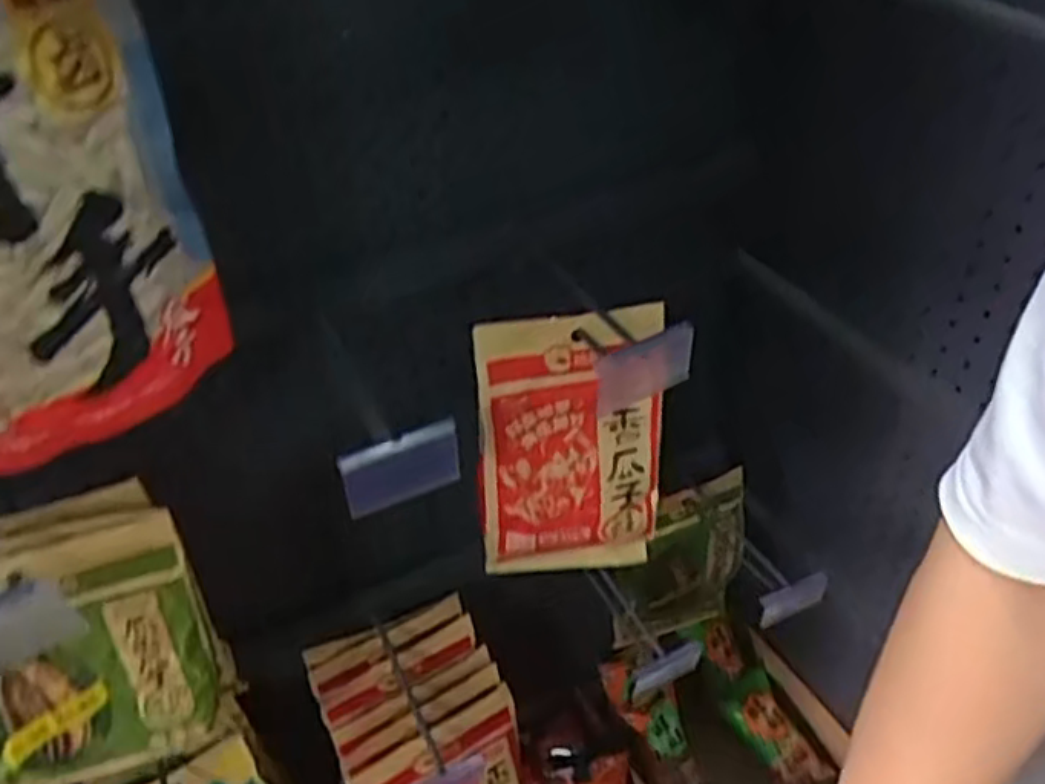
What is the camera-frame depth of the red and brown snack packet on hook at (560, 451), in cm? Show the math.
Opposite edges: (567, 316), (567, 570)
True size parallel to the image plane ~ 17.8 cm
Size in pixels = 570 - 316 = 254 px
Focal length ~ 910 px
Depth = focal length * true size / size in pixels = 910 * 17.8 / 254 = 63.8 cm
